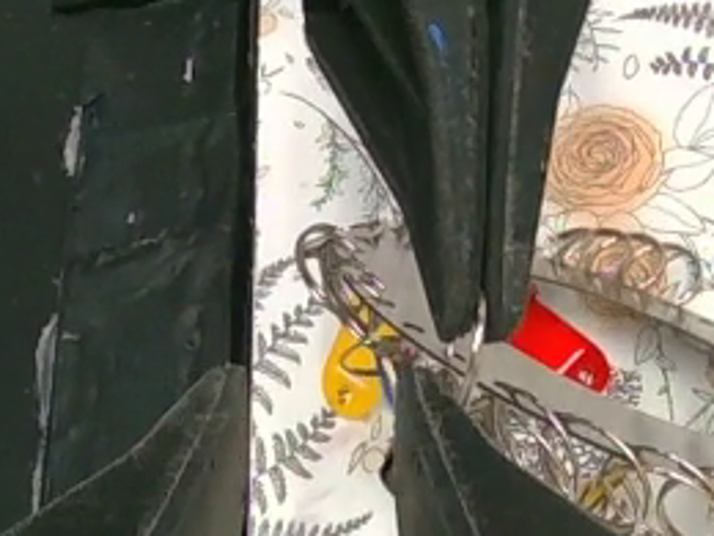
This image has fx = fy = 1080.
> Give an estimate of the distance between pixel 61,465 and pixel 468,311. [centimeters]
Roughly 20.2 cm.
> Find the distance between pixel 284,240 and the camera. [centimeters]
Roughly 35.5 cm.
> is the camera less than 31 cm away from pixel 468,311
Yes.
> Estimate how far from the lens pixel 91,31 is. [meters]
Roughly 0.425 m.
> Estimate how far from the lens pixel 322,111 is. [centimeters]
Roughly 37.4 cm.
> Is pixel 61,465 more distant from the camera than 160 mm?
Yes.
